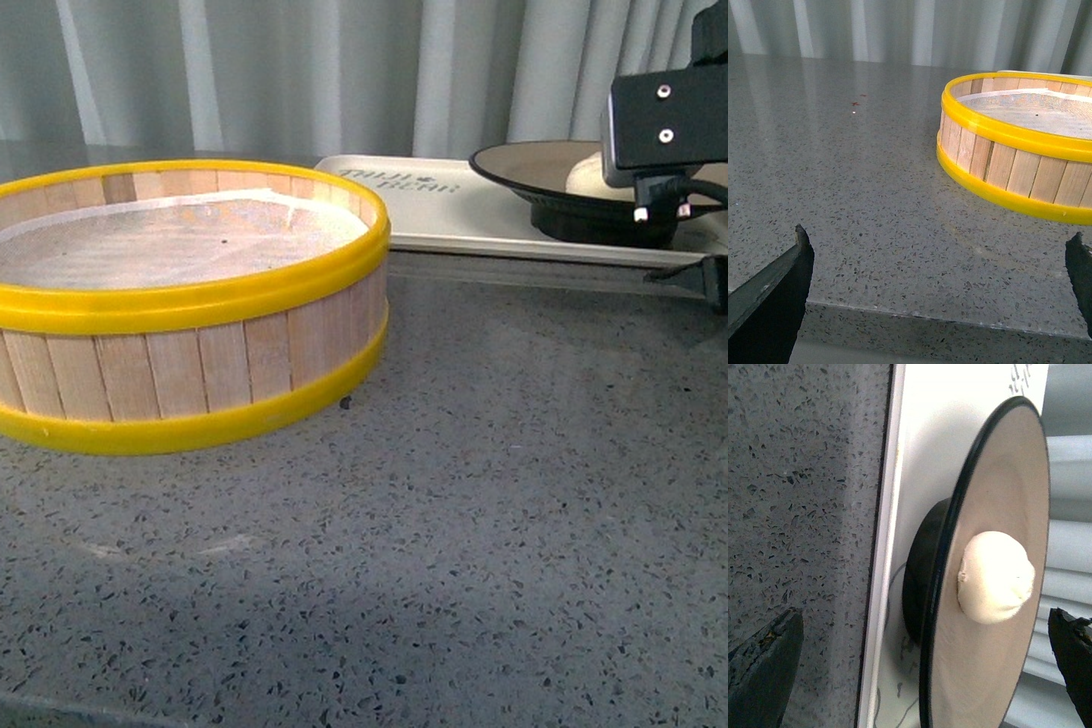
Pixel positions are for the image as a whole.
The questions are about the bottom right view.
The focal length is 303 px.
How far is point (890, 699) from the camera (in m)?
0.183
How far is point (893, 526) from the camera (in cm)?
14.2
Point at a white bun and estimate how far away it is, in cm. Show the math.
Pixel: (995, 578)
Edges: (983, 623), (1008, 536)
Apparent span = √((1008 - 983)² + (623 - 536)²) = 91 px
Real span ≈ 5.3 cm
Distance from the camera = focal length × real span / apparent span = 303 × 5.3 / 91 = 17.6 cm
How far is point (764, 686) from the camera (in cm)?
7.6
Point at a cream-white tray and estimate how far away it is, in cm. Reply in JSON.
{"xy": [955, 408], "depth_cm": 20.4}
